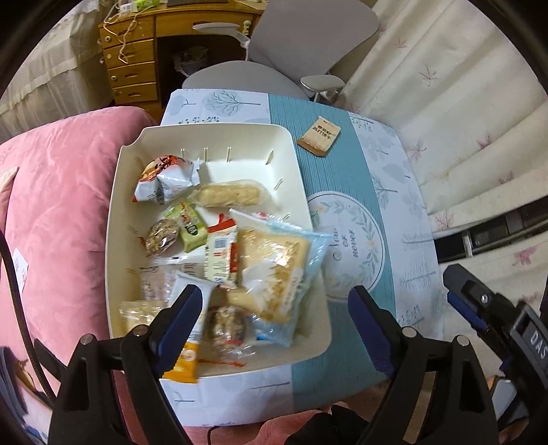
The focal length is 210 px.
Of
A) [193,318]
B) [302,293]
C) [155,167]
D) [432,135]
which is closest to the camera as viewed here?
[193,318]

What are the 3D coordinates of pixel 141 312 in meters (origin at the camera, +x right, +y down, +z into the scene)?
(-0.135, 0.083, 0.177)

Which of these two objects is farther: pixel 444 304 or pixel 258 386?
pixel 444 304

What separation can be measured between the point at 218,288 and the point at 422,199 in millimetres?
565

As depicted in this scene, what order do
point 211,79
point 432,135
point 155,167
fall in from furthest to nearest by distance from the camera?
point 211,79
point 432,135
point 155,167

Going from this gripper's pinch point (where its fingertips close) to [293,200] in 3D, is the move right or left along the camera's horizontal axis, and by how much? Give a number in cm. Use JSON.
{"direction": "right", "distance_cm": 2.9}

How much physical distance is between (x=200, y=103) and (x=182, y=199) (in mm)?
254

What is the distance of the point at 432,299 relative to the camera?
39.3 cm

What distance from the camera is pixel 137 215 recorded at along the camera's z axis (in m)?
0.267

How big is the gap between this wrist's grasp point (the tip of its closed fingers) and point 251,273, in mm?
107

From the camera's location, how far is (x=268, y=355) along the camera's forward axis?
22.8 cm

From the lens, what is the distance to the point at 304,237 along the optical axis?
239mm

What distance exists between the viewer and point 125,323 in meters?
0.171

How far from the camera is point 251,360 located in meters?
0.211

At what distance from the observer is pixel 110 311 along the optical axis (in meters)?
0.163

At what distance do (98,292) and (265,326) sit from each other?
42.0 cm

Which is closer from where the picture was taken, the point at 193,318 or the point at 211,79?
the point at 193,318

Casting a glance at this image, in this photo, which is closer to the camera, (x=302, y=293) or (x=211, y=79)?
(x=302, y=293)

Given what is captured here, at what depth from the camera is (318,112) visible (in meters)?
0.458

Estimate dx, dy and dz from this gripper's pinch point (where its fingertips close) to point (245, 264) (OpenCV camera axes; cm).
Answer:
(-3.1, 0.3, 10.9)

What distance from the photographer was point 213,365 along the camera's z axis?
0.626ft

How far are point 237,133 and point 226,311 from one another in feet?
0.805

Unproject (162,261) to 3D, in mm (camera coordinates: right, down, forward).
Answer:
(-157, 42, 270)

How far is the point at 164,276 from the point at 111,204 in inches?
4.40

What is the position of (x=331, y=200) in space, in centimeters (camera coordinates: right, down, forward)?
(10.8, -5.9, 38.0)

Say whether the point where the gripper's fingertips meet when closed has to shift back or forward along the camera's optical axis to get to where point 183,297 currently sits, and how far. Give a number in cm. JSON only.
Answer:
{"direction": "back", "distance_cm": 3.1}

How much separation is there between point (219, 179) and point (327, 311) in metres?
0.255
